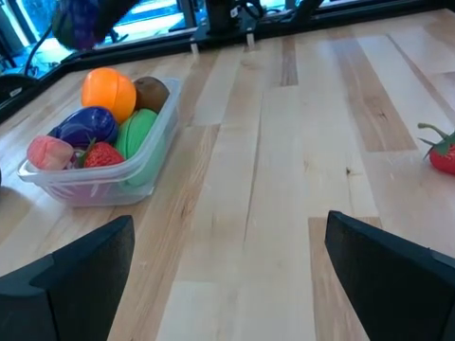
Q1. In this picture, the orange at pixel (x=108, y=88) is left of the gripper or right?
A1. left

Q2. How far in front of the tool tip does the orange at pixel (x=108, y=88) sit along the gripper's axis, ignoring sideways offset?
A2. 19.3 cm

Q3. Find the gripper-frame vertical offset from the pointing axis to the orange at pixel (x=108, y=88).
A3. up by 3.3 cm

